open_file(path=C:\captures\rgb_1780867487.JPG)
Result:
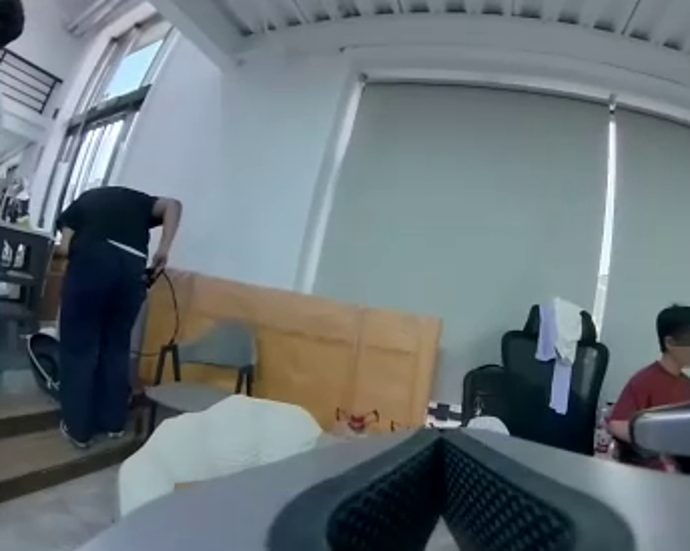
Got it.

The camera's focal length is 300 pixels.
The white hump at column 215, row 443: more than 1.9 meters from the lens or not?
no
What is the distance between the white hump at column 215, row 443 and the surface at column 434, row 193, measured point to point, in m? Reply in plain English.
It comes to 1.67 meters.
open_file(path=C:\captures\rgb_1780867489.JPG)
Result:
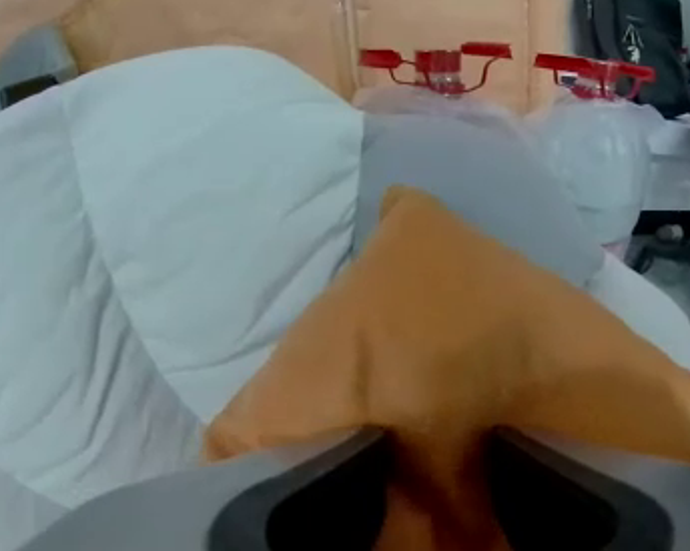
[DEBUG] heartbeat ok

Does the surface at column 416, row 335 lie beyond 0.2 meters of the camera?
no
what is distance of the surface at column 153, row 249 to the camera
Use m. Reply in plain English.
The depth is 0.21 meters.
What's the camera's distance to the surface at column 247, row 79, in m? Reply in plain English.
Somewhere near 0.22 meters.
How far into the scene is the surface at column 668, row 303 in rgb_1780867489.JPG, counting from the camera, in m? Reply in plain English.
0.20 meters.
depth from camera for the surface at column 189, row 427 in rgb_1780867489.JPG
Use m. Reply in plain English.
Maybe 0.24 meters.
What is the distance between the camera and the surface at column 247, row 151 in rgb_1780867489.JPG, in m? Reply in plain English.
Close to 0.22 meters.
